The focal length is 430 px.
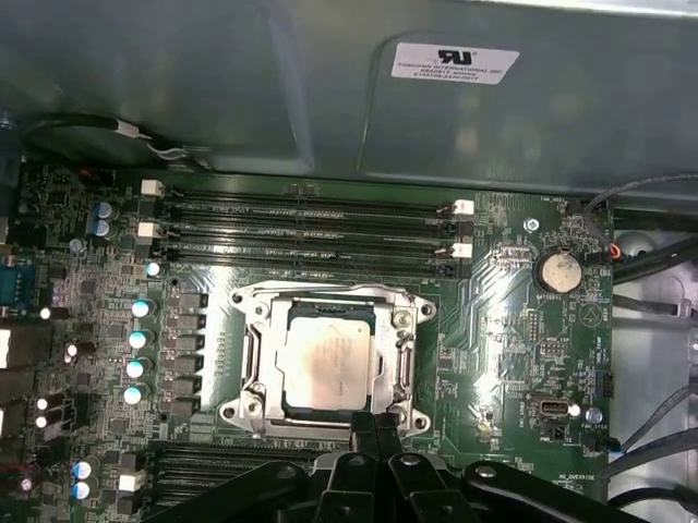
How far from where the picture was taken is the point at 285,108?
0.149m

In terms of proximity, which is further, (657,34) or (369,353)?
(369,353)

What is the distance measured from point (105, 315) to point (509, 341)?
202 mm

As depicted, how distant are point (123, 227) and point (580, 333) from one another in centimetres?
23.7

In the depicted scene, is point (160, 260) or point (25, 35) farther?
point (160, 260)

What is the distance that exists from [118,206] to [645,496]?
30.5cm

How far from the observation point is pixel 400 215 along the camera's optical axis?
21.8cm

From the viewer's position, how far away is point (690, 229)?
0.237 meters

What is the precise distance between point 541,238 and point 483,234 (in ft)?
0.099

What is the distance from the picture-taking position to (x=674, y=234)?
23.8 centimetres

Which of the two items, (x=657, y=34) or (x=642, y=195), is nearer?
(x=657, y=34)

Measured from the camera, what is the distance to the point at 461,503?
3.47 inches

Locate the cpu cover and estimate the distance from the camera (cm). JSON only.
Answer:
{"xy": [406, 353], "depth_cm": 20.9}

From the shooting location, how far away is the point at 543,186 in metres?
0.216

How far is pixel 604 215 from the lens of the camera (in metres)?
0.223

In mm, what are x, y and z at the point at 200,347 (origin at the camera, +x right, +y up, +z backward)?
(-71, -39, -211)

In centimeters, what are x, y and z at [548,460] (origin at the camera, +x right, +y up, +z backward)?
(10.1, -9.7, -21.4)

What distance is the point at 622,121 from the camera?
5.45 inches
